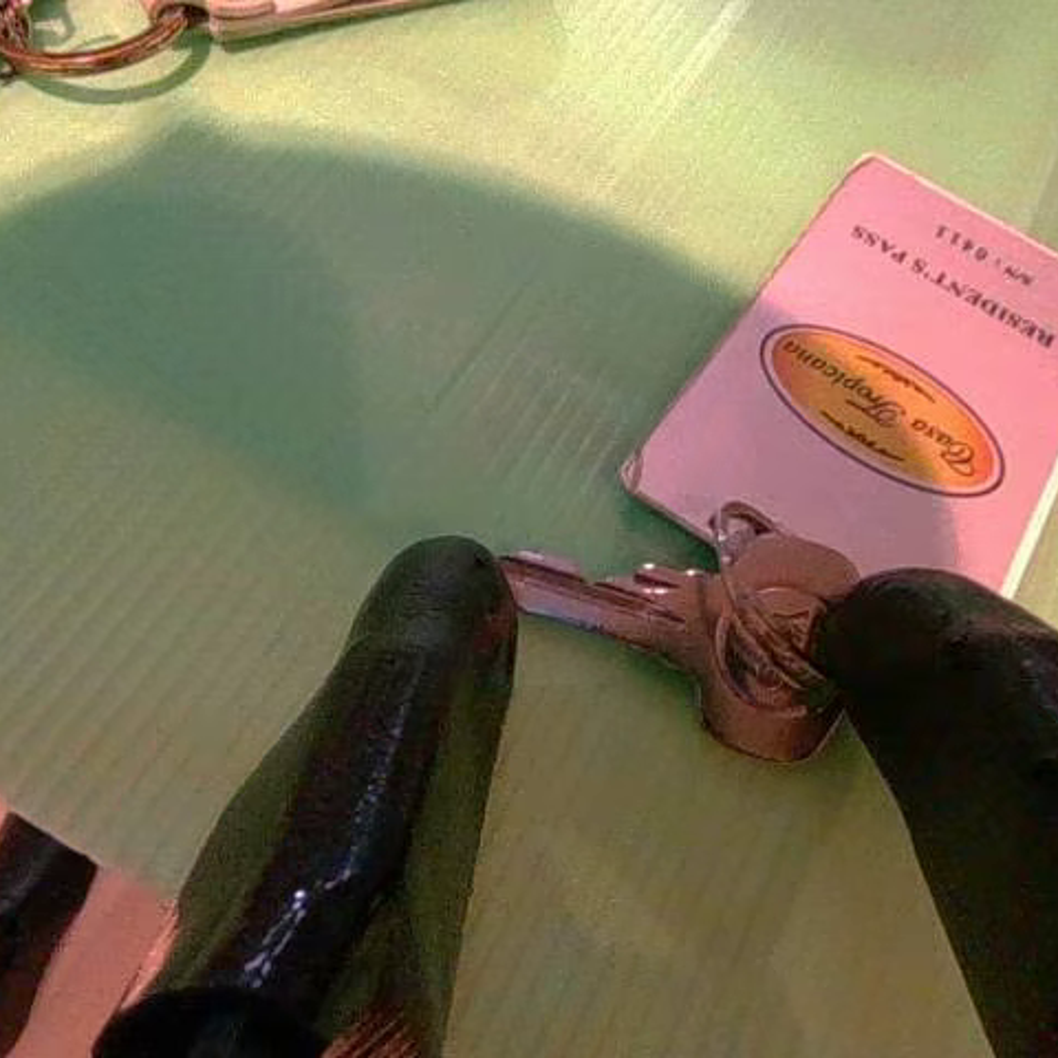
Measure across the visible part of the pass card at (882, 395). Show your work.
True size ≈ 5.2 cm
Endpoints: (742, 318), (1055, 491)
Size in pixels = √((1055 - 742)² + (491 - 318)²) = 358 px
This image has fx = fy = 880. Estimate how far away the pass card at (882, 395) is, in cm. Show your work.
Depth = focal length · true size / size in pixels = 880 · 5.2 / 358 = 12.8 cm
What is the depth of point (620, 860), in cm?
9.5
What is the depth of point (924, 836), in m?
0.09
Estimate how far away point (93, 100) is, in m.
0.13
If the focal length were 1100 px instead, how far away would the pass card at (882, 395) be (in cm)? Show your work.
Depth = focal length · true size / size in pixels = 1100 · 5.2 / 358 = 16.0 cm
